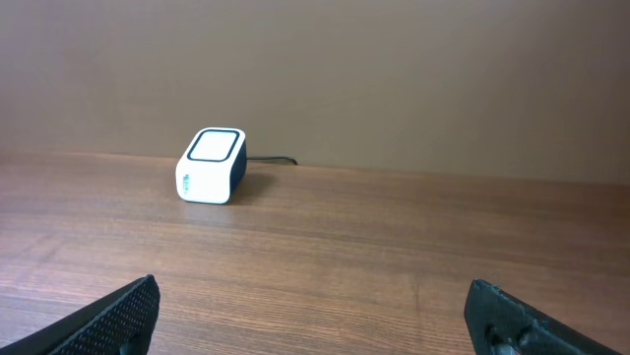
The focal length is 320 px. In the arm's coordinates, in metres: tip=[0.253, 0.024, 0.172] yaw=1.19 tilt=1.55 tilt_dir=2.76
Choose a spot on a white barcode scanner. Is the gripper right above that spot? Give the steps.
White barcode scanner: pixel (213, 162)
Going straight down, the gripper lands: below the picture
Gap right in the picture ≈ -0.155 m
Gap up in the picture ≈ 0.381 m
Picture right, in the arm's axes = (cos(yaw), sin(yaw)) = (cos(1.19), sin(1.19)) = (0.372, 0.928)
Picture up, in the arm's axes = (-sin(yaw), cos(yaw)) = (-0.928, 0.372)
Move = gap right × picture right + gap up × picture up = -0.155 × (0.372, 0.928) + 0.381 × (-0.928, 0.372) = (-0.411, -0.002) m
Target = tip + move = (0.253, 0.024) + (-0.411, -0.002) = (-0.158, 0.022) m
Length of the move = √((-0.411)² + (-0.002)²) = 0.411 m
Lined up (within 0.02 m)? 0.411 ≥ 0.02, so no
